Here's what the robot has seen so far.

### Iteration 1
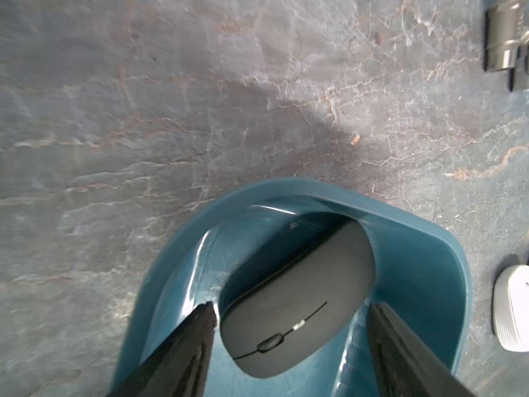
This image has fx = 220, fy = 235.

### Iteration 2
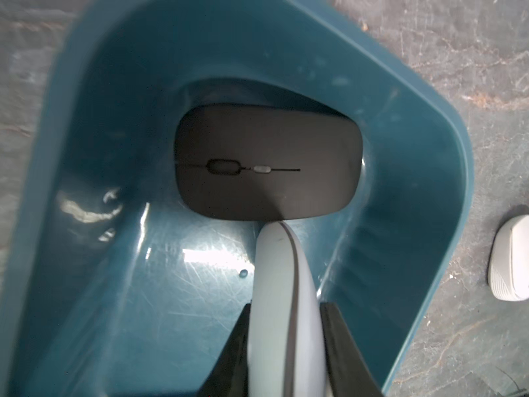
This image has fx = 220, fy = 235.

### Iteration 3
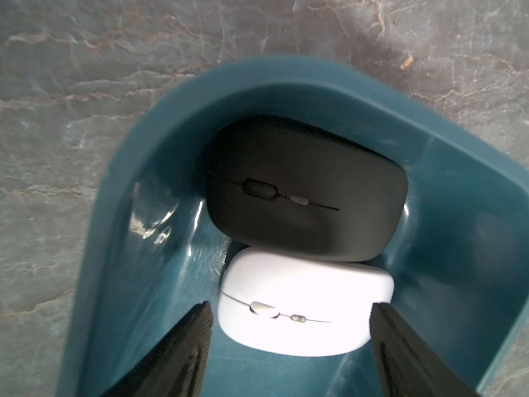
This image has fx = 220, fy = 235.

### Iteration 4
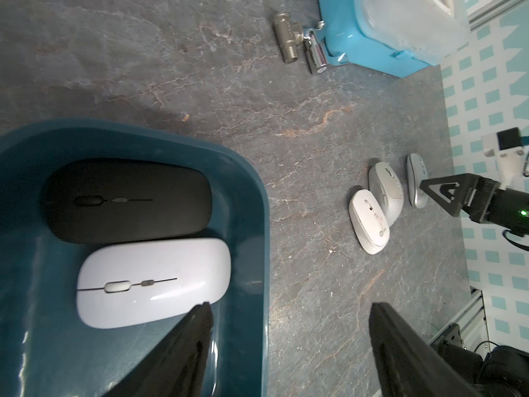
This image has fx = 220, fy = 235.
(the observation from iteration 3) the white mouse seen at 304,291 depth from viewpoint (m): 0.118
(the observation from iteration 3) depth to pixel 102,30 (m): 0.099
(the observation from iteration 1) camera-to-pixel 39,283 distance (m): 0.118
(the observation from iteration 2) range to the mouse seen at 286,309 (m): 0.069
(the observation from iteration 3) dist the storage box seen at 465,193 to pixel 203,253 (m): 0.134
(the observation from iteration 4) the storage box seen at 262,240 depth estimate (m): 0.192
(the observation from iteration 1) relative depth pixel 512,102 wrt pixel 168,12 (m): 0.090
